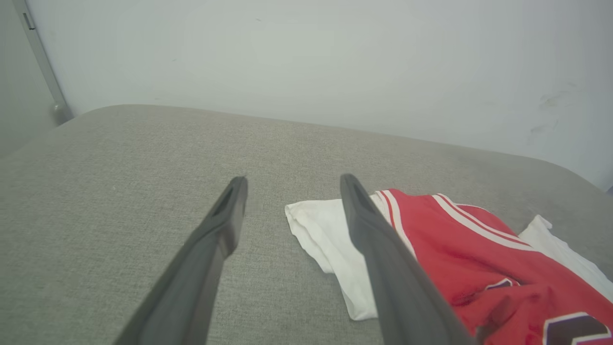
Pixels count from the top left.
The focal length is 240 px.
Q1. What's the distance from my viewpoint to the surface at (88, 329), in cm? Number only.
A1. 16

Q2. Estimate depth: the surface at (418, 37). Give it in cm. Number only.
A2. 55

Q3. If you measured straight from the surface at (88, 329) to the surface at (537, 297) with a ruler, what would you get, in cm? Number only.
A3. 34

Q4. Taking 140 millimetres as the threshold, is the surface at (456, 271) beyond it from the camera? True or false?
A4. True

